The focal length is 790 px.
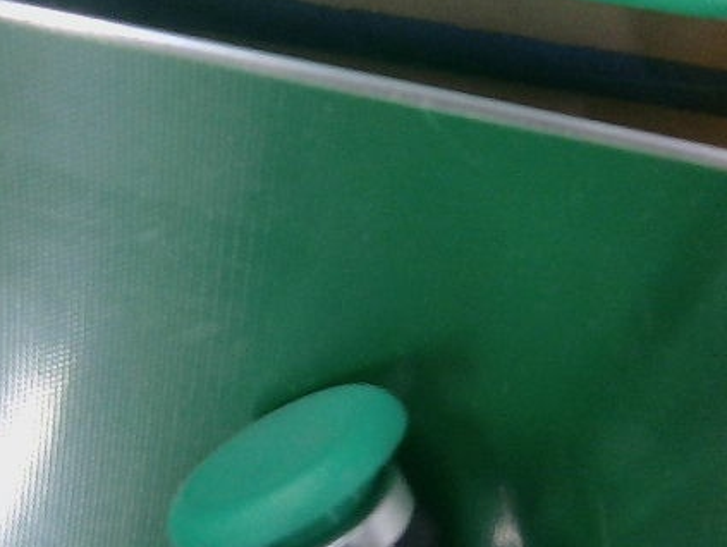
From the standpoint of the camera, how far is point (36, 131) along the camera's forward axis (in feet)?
0.458

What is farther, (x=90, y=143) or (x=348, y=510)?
(x=90, y=143)

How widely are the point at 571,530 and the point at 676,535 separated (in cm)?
2.0

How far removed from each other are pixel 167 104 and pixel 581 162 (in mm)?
70

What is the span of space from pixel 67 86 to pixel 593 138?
0.288ft

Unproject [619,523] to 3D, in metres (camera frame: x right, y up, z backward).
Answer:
(0.047, -0.046, -0.142)

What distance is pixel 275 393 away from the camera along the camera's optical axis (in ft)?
0.464

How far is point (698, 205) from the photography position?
5.04 inches

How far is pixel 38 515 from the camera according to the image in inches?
6.25

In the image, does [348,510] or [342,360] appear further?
[342,360]

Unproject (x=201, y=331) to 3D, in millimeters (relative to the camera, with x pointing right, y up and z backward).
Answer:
(-28, -10, -140)

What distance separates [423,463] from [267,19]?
0.334 ft

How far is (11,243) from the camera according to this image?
0.145 meters

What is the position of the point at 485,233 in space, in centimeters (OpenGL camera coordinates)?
(2.0, 0.7, -13.3)

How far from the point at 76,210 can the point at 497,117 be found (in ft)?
0.246

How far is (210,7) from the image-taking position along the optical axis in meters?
0.178

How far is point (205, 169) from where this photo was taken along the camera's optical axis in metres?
0.138

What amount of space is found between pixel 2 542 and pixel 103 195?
0.077 metres

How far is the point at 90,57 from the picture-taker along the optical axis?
0.136 metres

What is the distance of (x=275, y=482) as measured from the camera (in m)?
0.110
